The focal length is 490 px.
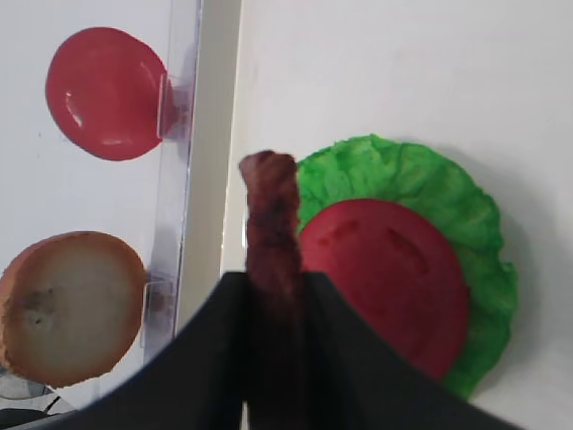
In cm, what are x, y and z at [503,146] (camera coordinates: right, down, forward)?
(8.7, -2.7, 20.0)

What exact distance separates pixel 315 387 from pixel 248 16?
0.248m

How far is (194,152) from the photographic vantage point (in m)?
0.287

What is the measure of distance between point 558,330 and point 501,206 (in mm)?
50

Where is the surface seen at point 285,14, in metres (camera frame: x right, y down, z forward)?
(0.000, -0.112, 0.273)

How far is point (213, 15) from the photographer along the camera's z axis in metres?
0.285

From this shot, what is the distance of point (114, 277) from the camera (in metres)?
0.318

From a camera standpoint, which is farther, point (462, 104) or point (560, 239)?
point (462, 104)

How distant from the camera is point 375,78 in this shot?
0.778ft

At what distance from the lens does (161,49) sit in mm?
353

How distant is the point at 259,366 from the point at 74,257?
227 mm

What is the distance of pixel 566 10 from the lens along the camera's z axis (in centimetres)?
18.7

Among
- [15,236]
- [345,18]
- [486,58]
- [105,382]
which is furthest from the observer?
[15,236]

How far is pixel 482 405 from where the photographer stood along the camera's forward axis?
20.4 centimetres

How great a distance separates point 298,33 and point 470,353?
18.2 cm

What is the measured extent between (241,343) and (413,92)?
16.4cm

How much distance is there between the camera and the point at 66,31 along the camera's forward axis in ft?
1.449

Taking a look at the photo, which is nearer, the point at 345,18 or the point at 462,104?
the point at 462,104

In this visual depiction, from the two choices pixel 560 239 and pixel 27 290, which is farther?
pixel 27 290

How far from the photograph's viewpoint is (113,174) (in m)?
0.391

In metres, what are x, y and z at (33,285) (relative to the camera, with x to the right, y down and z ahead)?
(-0.144, 0.040, 0.280)

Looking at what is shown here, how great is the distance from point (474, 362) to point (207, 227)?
169 millimetres

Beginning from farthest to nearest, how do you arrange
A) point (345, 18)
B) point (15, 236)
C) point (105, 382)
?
1. point (15, 236)
2. point (105, 382)
3. point (345, 18)
